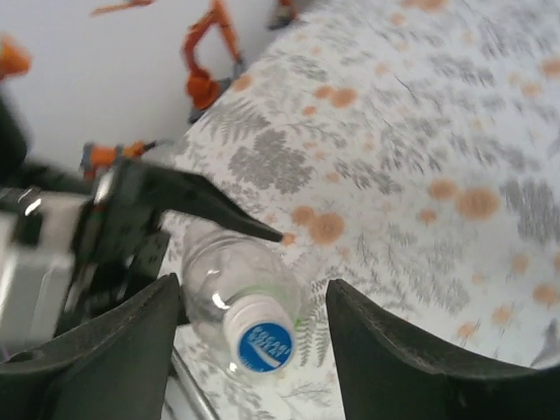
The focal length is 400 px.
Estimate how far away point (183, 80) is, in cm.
75.6
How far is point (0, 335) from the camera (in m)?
0.157
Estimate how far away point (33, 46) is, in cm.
58.5
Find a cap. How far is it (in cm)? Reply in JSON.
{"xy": [258, 327], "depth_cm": 17.1}
